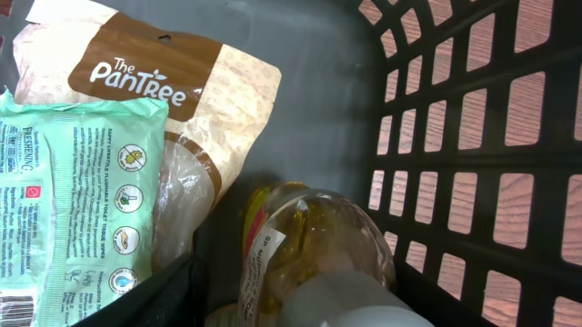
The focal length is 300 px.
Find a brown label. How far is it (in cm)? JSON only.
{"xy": [144, 62], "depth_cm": 16.7}
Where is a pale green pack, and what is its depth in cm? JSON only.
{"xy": [82, 149], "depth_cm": 13.7}
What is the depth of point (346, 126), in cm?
20.8
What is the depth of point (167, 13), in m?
0.188
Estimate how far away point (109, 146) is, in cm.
13.8
